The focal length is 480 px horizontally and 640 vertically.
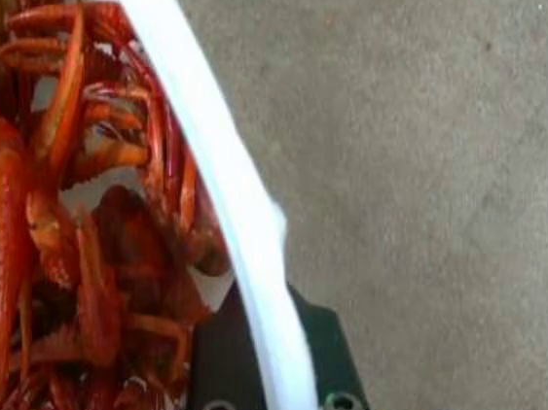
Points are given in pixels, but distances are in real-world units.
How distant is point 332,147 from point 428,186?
0.454ft

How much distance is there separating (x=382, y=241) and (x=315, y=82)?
198mm

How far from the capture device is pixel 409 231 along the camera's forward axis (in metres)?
0.703

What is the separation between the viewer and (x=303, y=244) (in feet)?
2.400

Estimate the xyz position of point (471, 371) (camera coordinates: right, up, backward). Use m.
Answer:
(0.291, -0.187, -0.725)

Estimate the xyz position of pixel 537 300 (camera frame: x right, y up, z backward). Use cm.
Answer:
(36.3, -10.2, -69.2)

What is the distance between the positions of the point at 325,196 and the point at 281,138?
0.092 meters

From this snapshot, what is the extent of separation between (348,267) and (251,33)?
0.297 m

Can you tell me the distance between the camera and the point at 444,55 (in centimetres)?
66.4

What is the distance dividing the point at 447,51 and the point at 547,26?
114mm

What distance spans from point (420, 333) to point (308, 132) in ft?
0.922

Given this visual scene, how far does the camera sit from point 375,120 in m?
0.691

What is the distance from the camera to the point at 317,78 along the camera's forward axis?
698mm

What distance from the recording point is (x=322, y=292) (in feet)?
2.436

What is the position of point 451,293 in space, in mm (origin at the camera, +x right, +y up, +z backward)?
(252, -98, -706)

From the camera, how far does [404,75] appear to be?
676mm

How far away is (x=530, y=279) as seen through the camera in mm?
690

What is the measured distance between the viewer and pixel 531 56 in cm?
64.9
